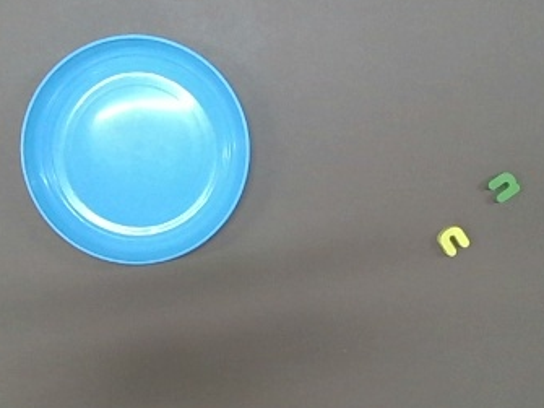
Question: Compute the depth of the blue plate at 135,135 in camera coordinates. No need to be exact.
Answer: The blue plate at 135,135 sits about 0.56 m away.

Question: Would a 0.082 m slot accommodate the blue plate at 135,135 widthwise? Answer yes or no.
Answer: No.

